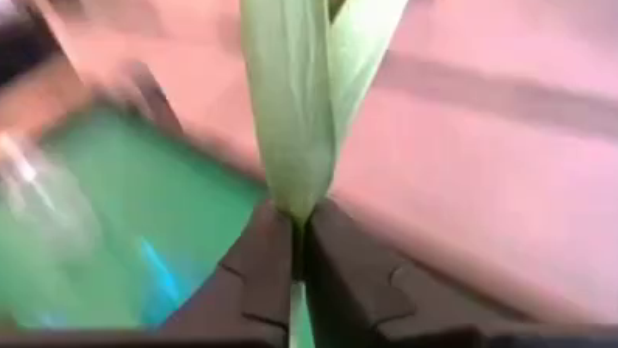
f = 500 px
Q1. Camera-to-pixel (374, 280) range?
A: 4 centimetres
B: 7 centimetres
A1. B: 7 centimetres

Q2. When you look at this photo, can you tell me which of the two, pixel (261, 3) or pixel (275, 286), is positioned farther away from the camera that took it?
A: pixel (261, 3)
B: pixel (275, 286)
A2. A: pixel (261, 3)

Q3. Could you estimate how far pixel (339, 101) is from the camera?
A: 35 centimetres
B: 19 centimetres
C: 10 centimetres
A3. C: 10 centimetres

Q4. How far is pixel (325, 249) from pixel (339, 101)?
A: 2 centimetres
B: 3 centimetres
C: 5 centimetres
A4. B: 3 centimetres

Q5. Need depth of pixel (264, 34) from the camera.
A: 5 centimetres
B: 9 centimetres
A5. B: 9 centimetres

